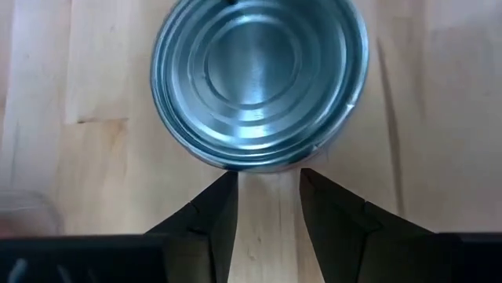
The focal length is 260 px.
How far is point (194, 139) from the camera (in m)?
0.10
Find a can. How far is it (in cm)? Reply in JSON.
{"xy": [260, 82], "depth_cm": 9.7}
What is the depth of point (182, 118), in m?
0.10
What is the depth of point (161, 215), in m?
0.13
